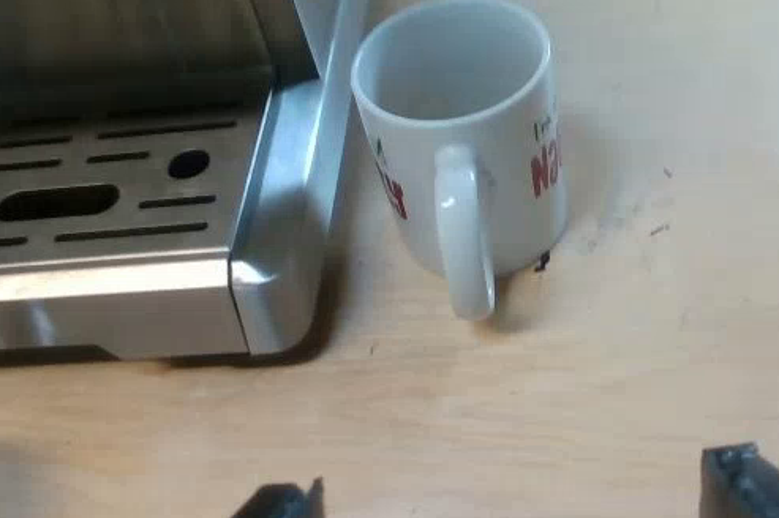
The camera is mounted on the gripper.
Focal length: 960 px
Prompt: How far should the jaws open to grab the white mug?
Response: 78 mm

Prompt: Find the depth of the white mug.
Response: 367 mm

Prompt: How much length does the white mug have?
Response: 121 mm

